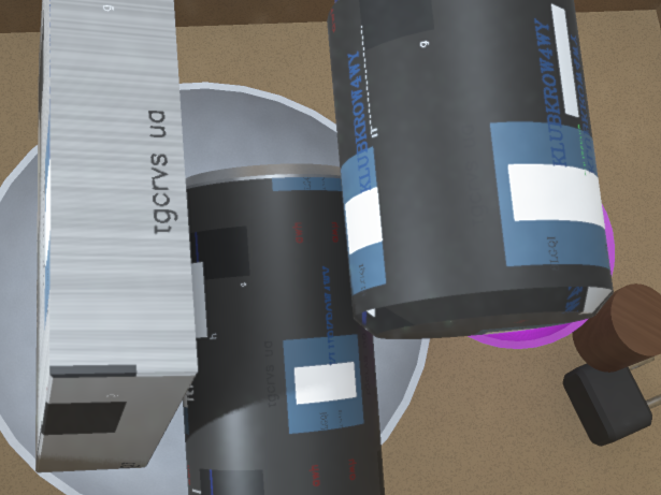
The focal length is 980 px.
> Roughly how much farther back than pixel (51, 337) is the plug located at (611, 402)?
0.18 metres
> How much is the distance from the box located at (110, 232) to the cylinder located at (626, 330)?
0.23 metres
> Is the box located at (110, 232) farther from the camera than the cylinder located at (626, 330), or is it the other way around?
the cylinder
> Please report the distance between the lens and pixel (360, 372).
0.32 metres
> How far into the scene is pixel (460, 205), counting from the camera?
0.26 metres
